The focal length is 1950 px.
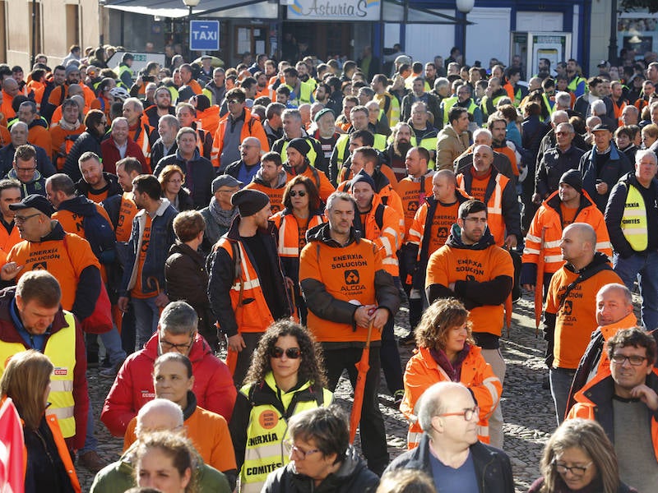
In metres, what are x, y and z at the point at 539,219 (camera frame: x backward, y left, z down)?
(-16.38, -1.77, -0.23)

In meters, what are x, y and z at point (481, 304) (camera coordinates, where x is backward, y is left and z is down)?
(-13.67, -1.07, 0.41)

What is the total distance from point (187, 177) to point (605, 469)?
490 inches

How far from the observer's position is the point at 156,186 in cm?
1592

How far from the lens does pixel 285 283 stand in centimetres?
1382

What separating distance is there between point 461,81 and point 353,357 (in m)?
21.4

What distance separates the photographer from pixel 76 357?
11370mm

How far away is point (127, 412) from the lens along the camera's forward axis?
417 inches

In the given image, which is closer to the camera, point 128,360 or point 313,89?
point 128,360

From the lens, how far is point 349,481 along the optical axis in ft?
27.4

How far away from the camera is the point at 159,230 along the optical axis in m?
15.8

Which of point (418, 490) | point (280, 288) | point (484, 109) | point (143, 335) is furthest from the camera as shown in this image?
point (484, 109)

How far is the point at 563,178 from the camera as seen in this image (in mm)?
16035

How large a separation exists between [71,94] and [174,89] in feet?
14.5

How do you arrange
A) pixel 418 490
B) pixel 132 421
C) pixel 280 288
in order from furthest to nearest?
pixel 280 288 > pixel 132 421 > pixel 418 490

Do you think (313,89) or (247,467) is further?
(313,89)

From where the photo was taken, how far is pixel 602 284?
12.9 meters

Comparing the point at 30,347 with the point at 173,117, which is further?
the point at 173,117

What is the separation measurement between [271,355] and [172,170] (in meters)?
6.80

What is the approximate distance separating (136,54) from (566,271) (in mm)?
31441

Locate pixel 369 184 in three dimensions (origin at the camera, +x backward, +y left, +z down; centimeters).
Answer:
(-1681, -35, -54)

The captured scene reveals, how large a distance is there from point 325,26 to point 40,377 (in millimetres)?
53200

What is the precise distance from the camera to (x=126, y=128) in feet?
70.4
